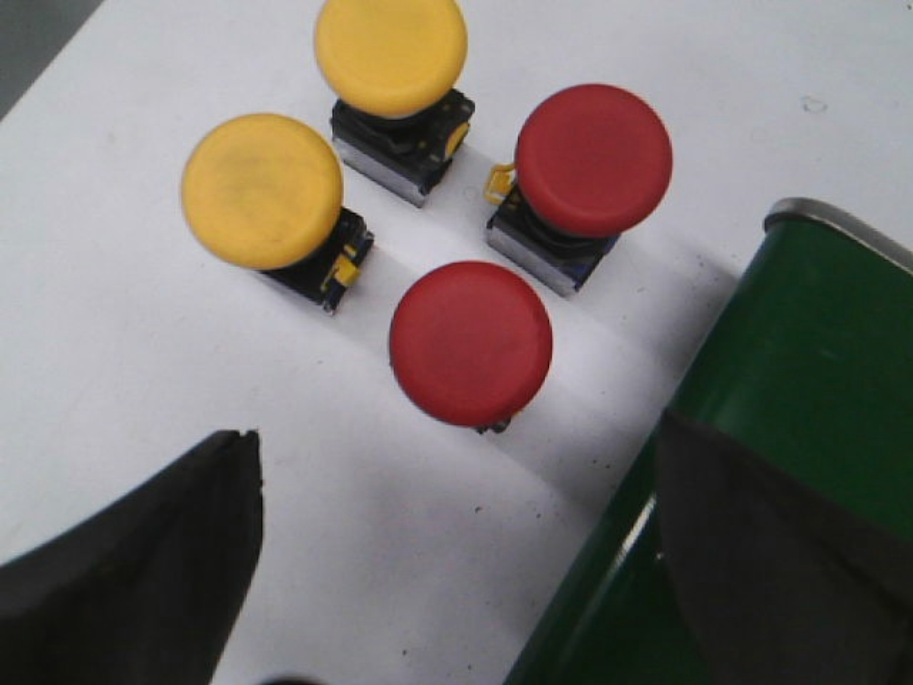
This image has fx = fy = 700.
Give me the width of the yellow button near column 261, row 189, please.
around 0.037 m
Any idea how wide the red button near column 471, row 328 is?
around 0.037 m
